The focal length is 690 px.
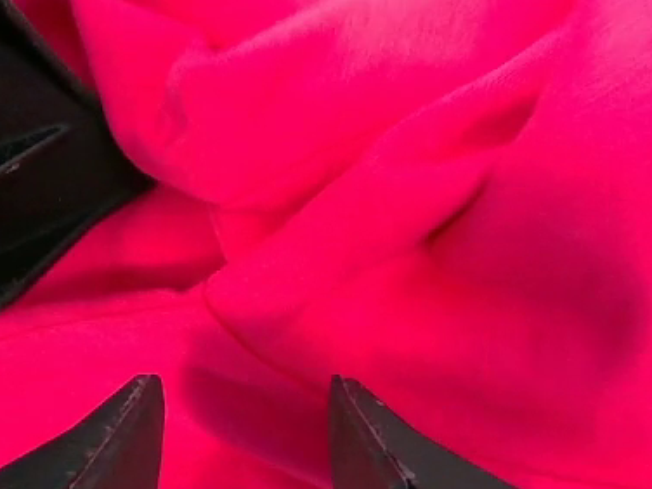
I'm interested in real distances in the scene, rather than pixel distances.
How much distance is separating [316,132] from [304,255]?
2.7cm

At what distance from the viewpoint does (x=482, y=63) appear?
0.152 m

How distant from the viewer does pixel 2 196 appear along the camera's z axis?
0.132 meters

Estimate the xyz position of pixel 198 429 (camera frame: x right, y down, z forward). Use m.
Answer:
(-0.031, 0.046, 0.164)

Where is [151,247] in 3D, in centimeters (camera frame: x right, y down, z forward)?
(-4.6, 0.1, 17.5)

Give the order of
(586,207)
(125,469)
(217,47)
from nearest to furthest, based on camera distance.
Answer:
(125,469), (586,207), (217,47)

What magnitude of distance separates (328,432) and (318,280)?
0.122ft

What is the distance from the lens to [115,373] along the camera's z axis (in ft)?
0.556

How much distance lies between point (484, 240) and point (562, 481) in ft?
0.186

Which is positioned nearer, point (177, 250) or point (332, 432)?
point (332, 432)

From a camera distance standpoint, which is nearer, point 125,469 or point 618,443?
point 125,469

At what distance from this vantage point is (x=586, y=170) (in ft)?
0.473

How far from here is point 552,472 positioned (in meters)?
0.155

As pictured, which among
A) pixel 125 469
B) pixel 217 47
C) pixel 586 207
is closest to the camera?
pixel 125 469

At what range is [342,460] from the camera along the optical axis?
0.129m

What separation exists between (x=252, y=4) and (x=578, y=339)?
107mm

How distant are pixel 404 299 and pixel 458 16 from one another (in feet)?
0.202

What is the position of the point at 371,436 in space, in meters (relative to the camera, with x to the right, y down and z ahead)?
(0.007, 0.029, 0.103)

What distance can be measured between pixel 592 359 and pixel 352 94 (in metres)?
0.077

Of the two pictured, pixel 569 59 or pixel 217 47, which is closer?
pixel 569 59

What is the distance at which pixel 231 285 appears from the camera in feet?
0.513

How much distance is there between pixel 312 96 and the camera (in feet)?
0.496

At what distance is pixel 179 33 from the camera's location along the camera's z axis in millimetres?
159
